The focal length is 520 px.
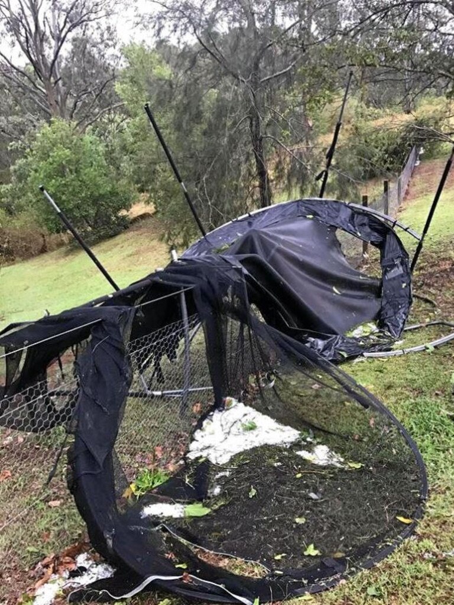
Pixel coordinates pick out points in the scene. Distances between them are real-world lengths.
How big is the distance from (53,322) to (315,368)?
171 centimetres

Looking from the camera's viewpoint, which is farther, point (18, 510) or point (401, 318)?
point (401, 318)

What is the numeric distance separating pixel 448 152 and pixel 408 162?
2.93 meters

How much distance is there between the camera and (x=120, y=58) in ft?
85.8

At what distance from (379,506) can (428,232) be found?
25.9ft

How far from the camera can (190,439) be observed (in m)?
3.55

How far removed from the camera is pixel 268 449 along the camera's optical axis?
3.36 m

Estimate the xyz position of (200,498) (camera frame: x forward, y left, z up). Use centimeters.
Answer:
(297, 15, -111)

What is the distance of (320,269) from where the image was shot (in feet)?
17.1

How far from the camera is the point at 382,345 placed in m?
5.02

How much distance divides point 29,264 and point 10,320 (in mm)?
9174

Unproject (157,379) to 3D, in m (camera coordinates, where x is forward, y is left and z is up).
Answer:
(3.78, 0.50, -0.55)

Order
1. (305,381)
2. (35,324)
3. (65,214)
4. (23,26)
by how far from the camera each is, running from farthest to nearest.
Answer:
(23,26)
(65,214)
(305,381)
(35,324)

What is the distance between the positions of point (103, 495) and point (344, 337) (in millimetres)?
3191

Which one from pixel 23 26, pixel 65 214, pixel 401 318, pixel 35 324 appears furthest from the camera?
pixel 23 26

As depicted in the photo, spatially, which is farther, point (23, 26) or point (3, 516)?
point (23, 26)

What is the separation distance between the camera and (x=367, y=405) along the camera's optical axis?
3.39 meters

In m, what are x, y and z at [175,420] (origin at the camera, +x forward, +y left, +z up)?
(3.68, 0.36, -0.83)

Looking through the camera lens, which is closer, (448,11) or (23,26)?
(448,11)

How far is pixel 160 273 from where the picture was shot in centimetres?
343

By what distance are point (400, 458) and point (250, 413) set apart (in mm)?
1045

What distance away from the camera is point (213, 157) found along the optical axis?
925cm

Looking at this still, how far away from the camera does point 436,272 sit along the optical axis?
284 inches
